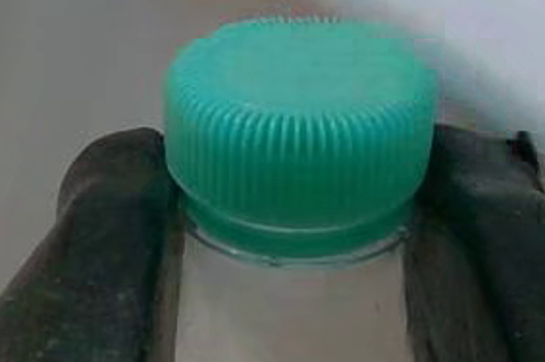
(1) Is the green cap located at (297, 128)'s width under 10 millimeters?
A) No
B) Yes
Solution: A
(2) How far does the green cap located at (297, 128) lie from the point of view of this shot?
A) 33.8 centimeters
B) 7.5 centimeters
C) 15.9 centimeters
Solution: B
